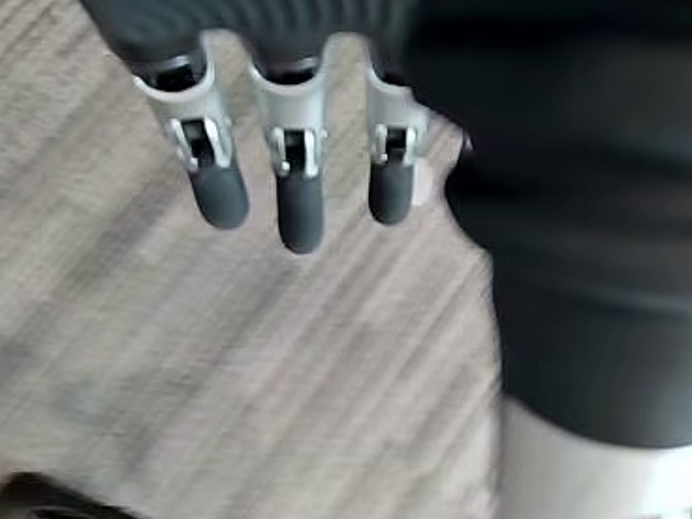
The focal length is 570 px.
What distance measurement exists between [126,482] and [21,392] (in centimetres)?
13.0

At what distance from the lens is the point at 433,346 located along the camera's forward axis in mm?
665

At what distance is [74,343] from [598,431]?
56.0 centimetres

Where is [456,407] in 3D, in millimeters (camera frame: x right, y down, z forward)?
(134, 178, 672)

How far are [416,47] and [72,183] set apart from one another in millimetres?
555

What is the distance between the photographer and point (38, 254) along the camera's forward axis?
21.17 inches

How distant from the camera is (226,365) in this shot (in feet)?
1.922

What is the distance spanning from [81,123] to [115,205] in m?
0.078

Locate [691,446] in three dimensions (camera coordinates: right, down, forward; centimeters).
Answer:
(4.1, 2.2, 6.6)

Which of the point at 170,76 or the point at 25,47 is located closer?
the point at 170,76

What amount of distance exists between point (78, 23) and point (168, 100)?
0.488 meters

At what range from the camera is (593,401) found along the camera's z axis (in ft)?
0.212

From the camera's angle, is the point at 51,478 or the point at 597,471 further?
the point at 51,478

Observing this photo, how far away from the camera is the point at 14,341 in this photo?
0.528m

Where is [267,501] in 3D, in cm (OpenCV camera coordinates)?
(-8.4, 26.1, 59.3)

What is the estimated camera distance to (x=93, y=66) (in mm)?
562

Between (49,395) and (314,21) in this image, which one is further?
(49,395)

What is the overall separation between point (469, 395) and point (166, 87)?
0.604m

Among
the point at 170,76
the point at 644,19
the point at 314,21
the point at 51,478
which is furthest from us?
the point at 51,478

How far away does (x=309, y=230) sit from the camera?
0.714ft

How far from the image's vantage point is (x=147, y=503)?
0.555m

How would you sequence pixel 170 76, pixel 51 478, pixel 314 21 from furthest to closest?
pixel 51 478, pixel 170 76, pixel 314 21

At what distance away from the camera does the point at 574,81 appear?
0.052 metres
